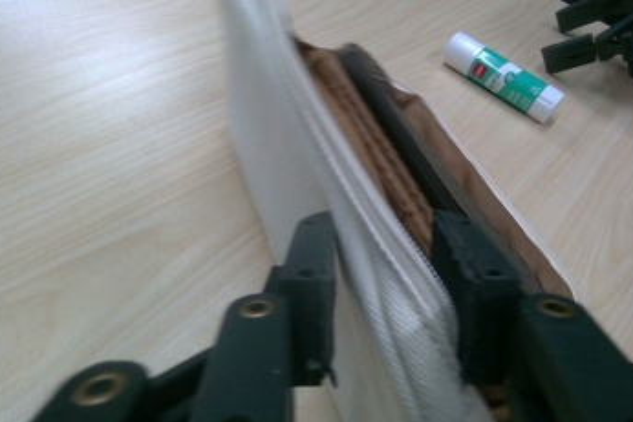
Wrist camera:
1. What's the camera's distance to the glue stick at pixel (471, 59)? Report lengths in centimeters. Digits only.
31.0
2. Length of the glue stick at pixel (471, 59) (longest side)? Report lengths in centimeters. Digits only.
9.4
